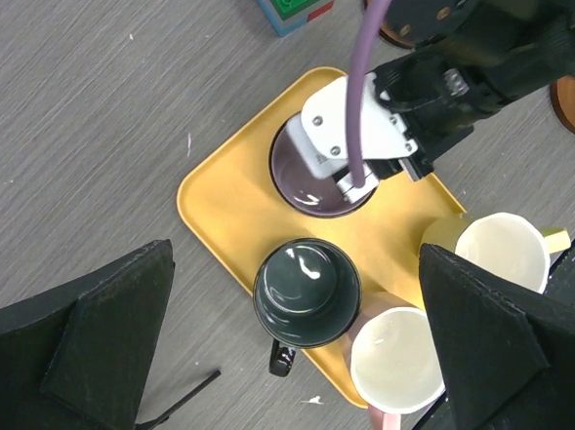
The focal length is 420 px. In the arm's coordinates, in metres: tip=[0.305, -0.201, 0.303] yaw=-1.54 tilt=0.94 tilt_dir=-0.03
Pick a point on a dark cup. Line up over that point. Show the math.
Dark cup: pixel (306, 291)
Going straight down, the gripper lands at: (275, 233)
Gap right in the picture ~ 0.030 m
Gap up in the picture ~ -0.058 m
Picture right, in the arm's axes = (cos(yaw), sin(yaw)) = (cos(-1.54), sin(-1.54)) = (0.031, -1.000)
Picture up, in the arm's axes = (-sin(yaw), cos(yaw)) = (1.000, 0.031)
Move = gap right * picture right + gap up * picture up = 0.030 * (0.031, -1.000) + (-0.058) * (1.000, 0.031) = (-0.057, -0.032) m
Target = tip + move = (0.305, -0.201) + (-0.057, -0.032) = (0.248, -0.233) m
Length of the move = sqrt((-0.057)**2 + (-0.032)**2) = 0.065 m
Already lined up (within 0.02 m)? 0.065 >= 0.02, so no
